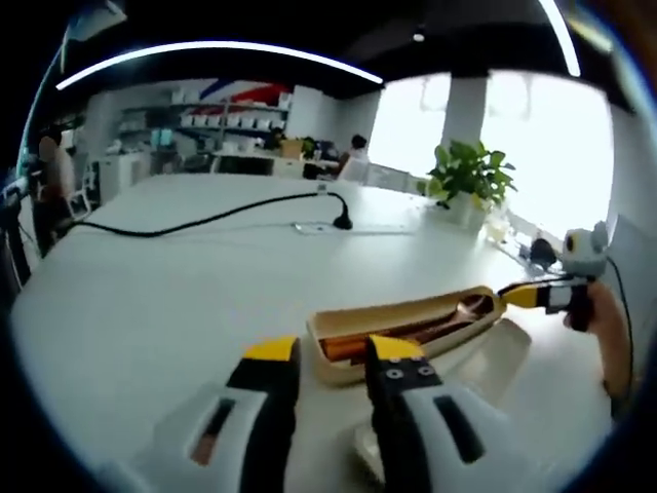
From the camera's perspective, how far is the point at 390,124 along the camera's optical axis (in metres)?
3.35

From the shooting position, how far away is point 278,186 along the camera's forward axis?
66.4 cm

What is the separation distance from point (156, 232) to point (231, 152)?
8.853ft

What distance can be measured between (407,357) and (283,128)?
16.262 feet

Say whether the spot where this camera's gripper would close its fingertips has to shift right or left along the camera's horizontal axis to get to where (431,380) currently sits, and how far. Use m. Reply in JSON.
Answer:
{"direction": "right", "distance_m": 0.040}

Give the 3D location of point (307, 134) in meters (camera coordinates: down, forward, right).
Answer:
(-2.494, 4.421, -0.634)

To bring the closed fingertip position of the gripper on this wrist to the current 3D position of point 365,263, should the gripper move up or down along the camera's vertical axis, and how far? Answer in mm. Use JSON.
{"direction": "up", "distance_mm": 24}

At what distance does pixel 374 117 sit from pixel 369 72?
3.212ft

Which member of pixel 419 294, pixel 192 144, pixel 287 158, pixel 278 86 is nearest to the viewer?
pixel 419 294

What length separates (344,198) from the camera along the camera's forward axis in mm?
662

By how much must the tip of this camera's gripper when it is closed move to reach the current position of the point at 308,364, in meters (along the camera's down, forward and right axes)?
(0.029, 0.001, -0.015)

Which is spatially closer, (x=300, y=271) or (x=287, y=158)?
(x=300, y=271)

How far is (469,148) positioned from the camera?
26.67 inches

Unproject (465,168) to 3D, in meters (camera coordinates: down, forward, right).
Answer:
(-0.297, 0.705, 0.519)

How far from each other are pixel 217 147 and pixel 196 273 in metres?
4.65

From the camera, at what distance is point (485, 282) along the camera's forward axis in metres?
0.29

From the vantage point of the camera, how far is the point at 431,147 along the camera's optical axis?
8.730 ft

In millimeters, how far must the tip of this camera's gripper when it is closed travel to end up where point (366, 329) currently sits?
44

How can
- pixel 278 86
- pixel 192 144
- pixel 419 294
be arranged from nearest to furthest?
pixel 419 294 < pixel 192 144 < pixel 278 86

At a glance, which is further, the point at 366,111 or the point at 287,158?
the point at 366,111

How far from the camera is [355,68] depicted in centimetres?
272.9

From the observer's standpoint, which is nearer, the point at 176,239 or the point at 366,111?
the point at 176,239

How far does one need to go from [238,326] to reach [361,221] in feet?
1.20

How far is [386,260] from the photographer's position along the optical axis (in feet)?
1.00

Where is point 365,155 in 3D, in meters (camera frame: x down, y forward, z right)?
(-1.069, 2.443, 0.374)

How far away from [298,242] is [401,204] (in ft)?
2.02

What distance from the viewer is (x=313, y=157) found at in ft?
9.23
